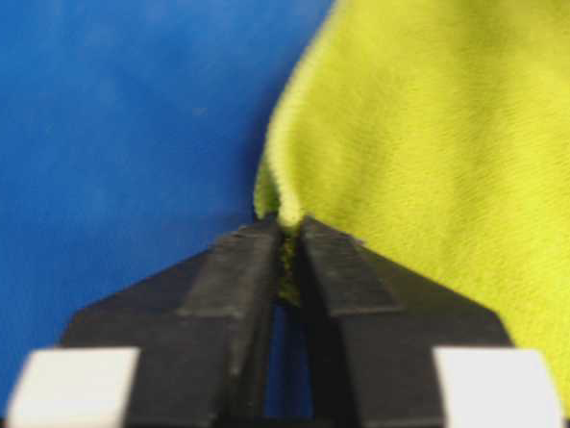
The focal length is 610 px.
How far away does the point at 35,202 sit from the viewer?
0.16m

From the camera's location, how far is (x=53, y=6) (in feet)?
0.58

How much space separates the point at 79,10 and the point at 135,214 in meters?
0.07

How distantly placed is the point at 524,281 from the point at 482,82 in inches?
2.30

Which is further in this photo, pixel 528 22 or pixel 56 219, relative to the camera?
pixel 528 22

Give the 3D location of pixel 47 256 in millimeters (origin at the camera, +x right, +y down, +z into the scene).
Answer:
(-59, 11, 152)

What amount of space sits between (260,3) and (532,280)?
0.356 feet

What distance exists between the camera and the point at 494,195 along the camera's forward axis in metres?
0.17

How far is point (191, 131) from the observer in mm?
164

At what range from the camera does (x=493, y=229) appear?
166mm

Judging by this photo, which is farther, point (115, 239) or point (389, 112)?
point (389, 112)

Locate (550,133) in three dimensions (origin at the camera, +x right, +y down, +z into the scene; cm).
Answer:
(7.4, -2.3, 17.1)

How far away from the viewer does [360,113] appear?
0.579 feet

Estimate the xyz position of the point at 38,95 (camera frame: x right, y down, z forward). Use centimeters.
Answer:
(-6.8, -3.3, 16.7)

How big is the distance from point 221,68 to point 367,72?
43 mm

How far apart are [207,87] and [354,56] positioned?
0.04 meters

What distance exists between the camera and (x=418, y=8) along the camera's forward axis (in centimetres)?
18.4

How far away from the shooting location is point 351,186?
17.1 cm

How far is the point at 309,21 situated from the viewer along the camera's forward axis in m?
0.17
